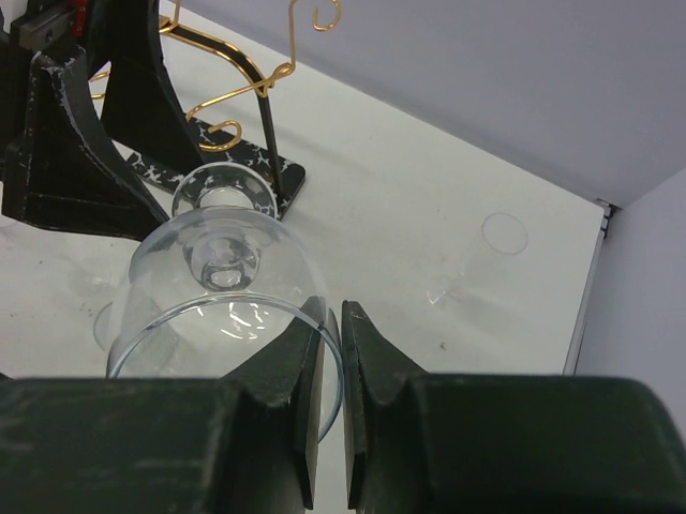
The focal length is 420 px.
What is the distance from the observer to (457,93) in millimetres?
737

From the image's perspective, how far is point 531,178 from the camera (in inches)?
30.24

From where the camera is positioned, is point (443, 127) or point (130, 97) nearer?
point (130, 97)

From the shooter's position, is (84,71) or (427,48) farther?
(427,48)

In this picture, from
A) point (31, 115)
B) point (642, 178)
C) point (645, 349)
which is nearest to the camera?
point (31, 115)

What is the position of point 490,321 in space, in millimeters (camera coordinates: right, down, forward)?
(230, 102, 647)

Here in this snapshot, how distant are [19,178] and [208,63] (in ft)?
2.223

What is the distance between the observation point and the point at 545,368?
2.057 ft

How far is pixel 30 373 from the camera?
0.547 m

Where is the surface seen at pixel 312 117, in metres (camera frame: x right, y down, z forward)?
(-0.052, -0.252, 0.767)

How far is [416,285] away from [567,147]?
367 millimetres

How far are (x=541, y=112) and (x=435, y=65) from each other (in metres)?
0.192

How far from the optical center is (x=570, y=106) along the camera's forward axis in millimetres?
658

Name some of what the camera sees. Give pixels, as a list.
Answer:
- copper-gold wire rack (241, 91)
- glass (220, 262)

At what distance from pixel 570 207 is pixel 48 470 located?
84.9cm

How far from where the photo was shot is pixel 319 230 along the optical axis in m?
0.676

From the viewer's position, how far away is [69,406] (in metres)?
0.032

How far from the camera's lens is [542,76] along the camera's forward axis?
2.094 ft
